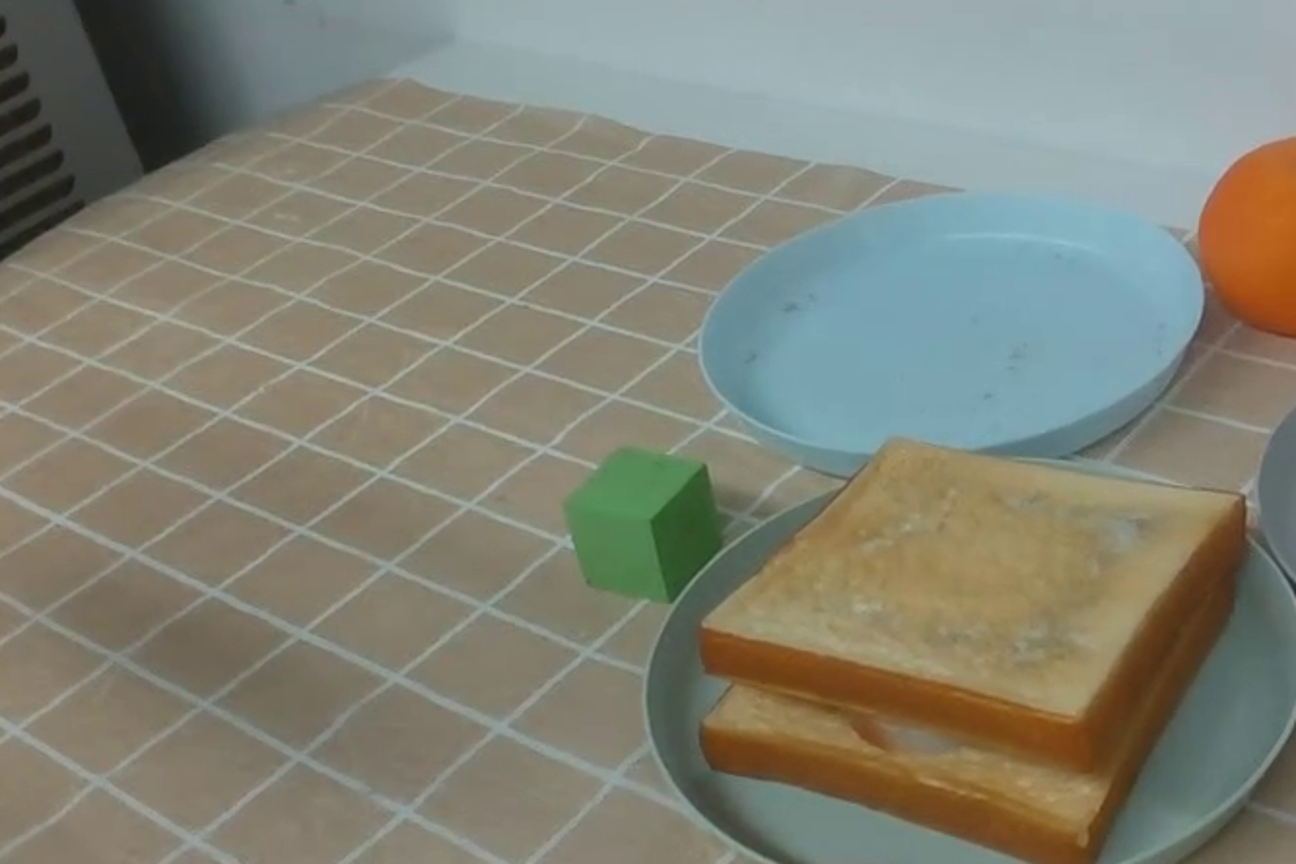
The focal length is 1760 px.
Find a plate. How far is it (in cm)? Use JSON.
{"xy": [972, 323], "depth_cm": 67.6}
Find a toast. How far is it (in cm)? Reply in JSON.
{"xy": [972, 604], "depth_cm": 47.4}
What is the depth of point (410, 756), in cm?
53.4
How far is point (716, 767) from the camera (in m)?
0.501
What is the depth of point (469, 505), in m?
0.639
